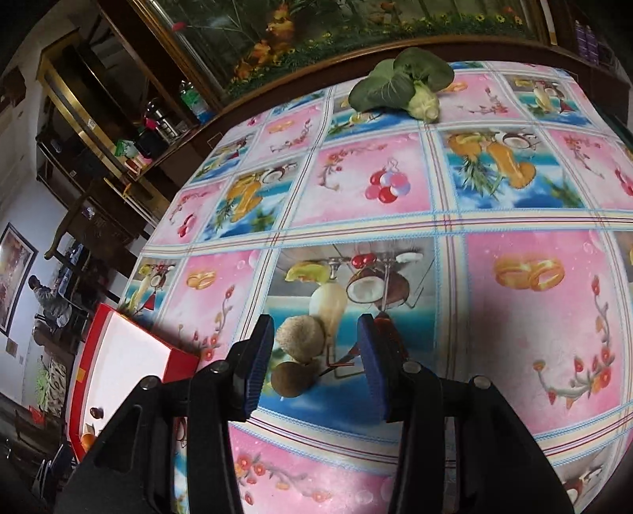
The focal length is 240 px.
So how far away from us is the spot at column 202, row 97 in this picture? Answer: ~104 centimeters
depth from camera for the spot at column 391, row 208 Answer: ~18 centimeters
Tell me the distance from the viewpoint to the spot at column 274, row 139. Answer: ~37 centimeters
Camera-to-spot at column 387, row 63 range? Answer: ~23 centimeters
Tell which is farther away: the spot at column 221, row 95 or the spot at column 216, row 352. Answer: The spot at column 221, row 95
